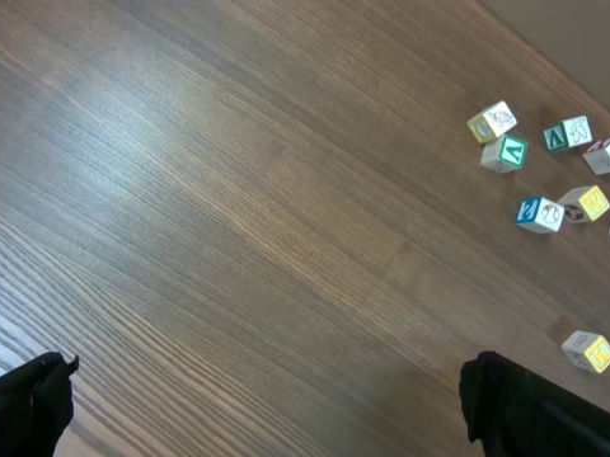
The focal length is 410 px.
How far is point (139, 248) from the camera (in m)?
0.406
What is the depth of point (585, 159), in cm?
49.0
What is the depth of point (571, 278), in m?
0.476
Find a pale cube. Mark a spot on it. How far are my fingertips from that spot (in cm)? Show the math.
Where the fingertips would meet: pixel (268, 375), depth ≈ 9.5 cm
Pale cube: pixel (586, 348), depth ≈ 44.2 cm
Forward = object depth − fingertip depth = 44.2 − 9.5 = 34.7 cm
Right of the fingertips ≈ 34.1 cm
Down from the fingertips ≈ 9.5 cm
Total distance = √(forward² + right² + down²) = √(34.7² + 34.1² + 9.5²) = 49.6 cm
